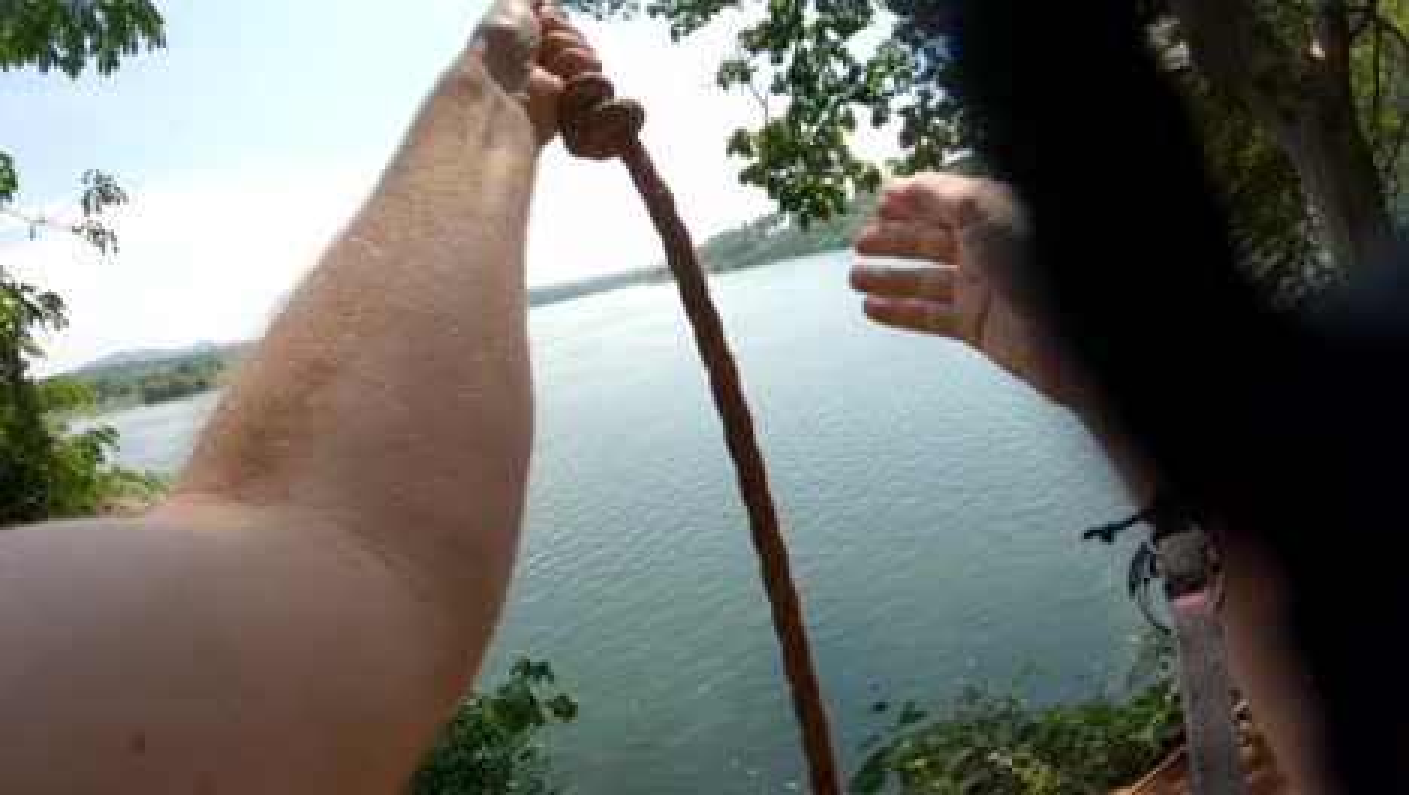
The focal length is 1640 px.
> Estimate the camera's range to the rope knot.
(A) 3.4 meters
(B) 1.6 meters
(B) 1.6 meters
